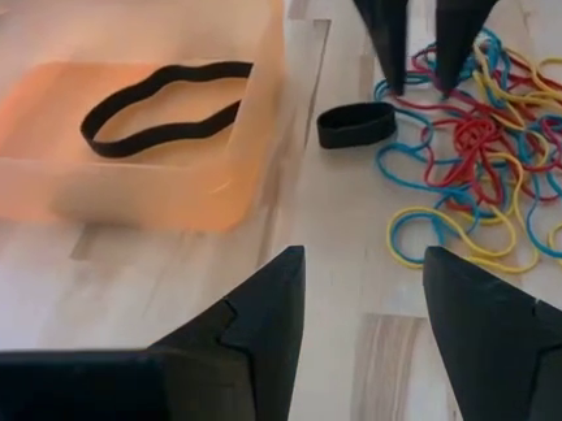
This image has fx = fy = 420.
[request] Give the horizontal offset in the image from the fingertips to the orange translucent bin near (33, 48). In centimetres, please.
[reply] left by 26.8 centimetres
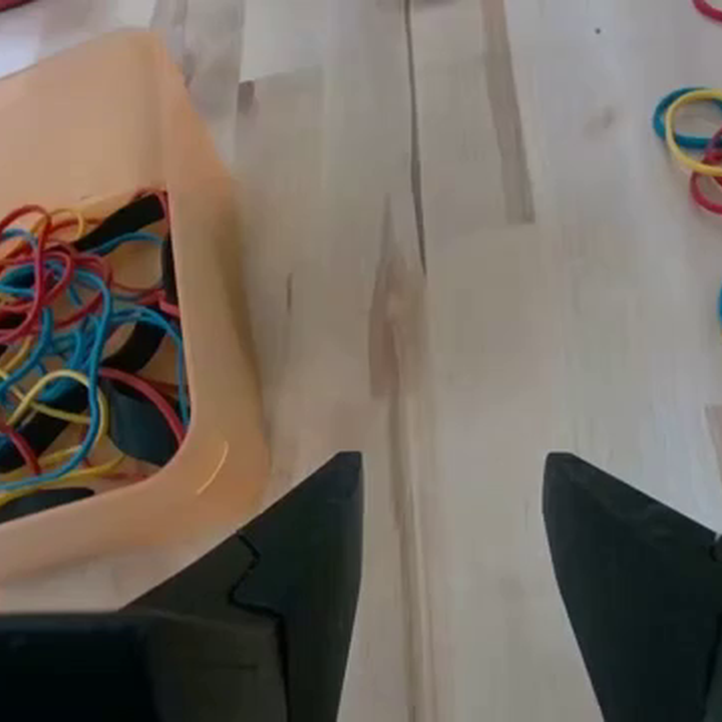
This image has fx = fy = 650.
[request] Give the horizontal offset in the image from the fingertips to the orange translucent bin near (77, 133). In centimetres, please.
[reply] left by 14.5 centimetres
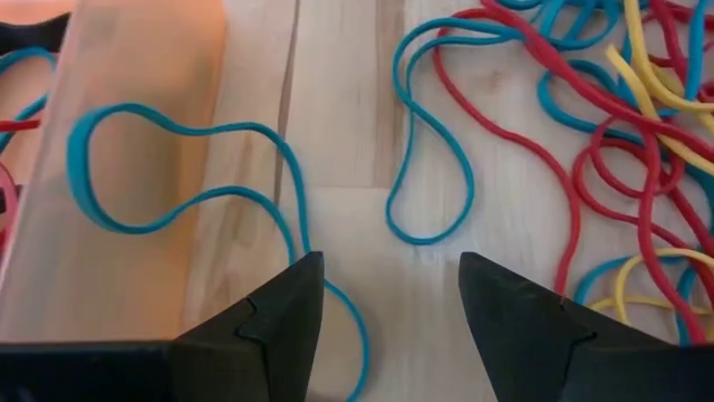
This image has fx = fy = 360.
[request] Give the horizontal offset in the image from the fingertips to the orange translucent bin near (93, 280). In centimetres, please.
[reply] left by 7.4 centimetres
